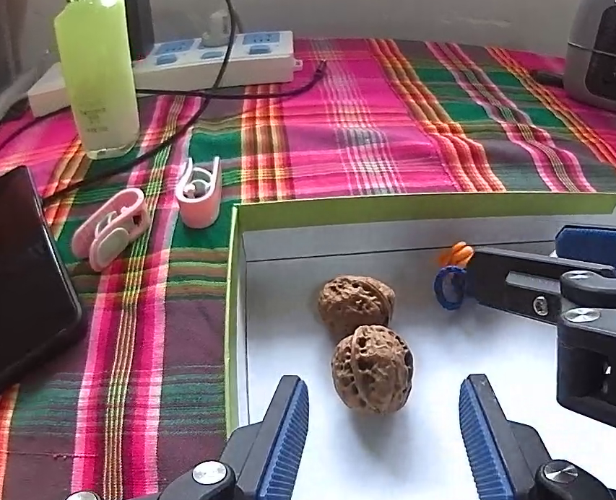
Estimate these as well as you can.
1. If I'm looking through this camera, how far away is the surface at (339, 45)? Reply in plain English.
Looking through the camera, the surface at (339, 45) is about 43.8 cm away.
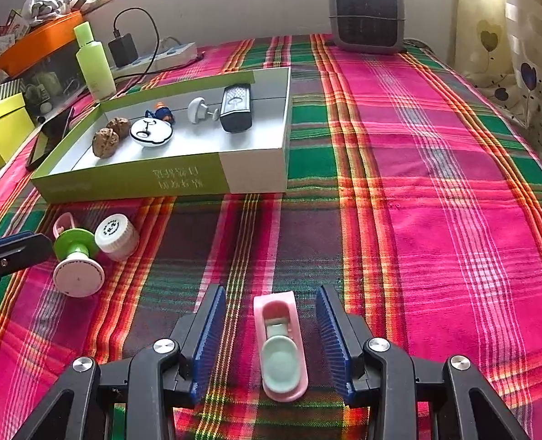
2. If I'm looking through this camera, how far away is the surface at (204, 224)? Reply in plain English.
Looking through the camera, the surface at (204, 224) is about 17.6 cm away.
